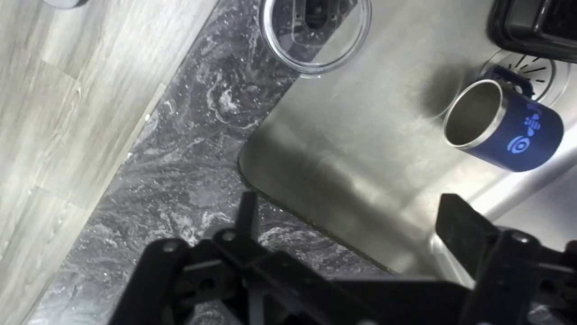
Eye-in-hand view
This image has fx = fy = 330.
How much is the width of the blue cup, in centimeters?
8.9 cm
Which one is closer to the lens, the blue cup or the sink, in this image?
the blue cup
